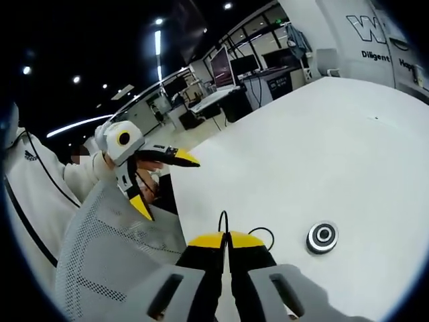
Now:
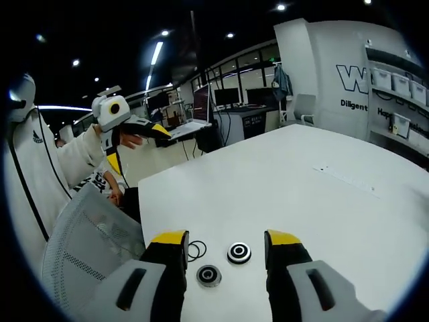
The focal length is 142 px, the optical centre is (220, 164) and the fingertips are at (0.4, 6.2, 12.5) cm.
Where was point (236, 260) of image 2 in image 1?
[320, 249]
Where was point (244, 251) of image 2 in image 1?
[332, 234]
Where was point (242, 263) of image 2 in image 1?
[326, 252]
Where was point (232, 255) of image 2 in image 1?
[315, 243]
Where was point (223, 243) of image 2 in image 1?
[296, 228]
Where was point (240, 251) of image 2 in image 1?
[325, 235]
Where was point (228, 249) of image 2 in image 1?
[308, 234]
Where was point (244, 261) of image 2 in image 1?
[329, 249]
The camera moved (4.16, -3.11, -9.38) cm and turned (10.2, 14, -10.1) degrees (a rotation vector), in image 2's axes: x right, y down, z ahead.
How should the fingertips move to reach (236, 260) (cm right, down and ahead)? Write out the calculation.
Same point in image 1: (320, 249)
Lens distortion: too large to triangulate
Depth ≈ 20.7 cm
Right of the camera ≈ 2.9 cm
Down from the camera ≈ 16.7 cm
From the fingertips = (right, down, depth) - fingertips = (2.9, 16.7, 20.7) - (0.4, 6.2, 12.5) = (2.5, 10.5, 8.2) cm
Between the fingers? no
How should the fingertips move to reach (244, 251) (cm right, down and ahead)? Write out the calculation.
Same point in image 1: (332, 234)
Lens distortion: too large to triangulate
Depth ≈ 22.0 cm
Right of the camera ≈ 4.4 cm
Down from the camera ≈ 15.6 cm
From the fingertips = (right, down, depth) - fingertips = (4.4, 15.6, 22.0) - (0.4, 6.2, 12.5) = (4.0, 9.4, 9.5) cm
Between the fingers? no
